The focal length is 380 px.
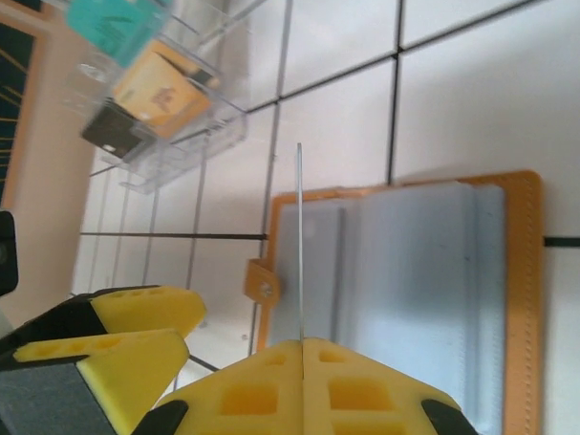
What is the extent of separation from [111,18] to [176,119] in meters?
0.09

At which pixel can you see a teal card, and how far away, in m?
(112, 20), 0.297 m

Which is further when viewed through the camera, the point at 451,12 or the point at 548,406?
the point at 451,12

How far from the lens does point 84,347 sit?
0.485ft

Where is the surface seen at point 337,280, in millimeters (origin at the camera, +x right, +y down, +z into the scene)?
(25, 33, 195)

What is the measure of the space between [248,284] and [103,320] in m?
0.08

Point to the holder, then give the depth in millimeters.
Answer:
[410, 274], 160 millimeters

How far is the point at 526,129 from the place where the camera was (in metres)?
0.15

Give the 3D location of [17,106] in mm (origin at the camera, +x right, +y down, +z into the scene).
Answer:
(-455, -185, 633)

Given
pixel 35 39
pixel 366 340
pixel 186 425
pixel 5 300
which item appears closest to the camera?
pixel 186 425

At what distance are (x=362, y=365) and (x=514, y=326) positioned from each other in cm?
8.9

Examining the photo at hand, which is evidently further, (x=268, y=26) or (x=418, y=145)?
(x=268, y=26)

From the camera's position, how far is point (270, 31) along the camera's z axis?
0.30 m

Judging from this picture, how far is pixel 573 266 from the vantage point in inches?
5.05

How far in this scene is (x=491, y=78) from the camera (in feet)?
0.53

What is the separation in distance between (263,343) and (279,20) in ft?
0.78

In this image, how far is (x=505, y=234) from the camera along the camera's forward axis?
138 mm

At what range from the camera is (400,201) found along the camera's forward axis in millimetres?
170

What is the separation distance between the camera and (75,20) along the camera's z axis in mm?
306
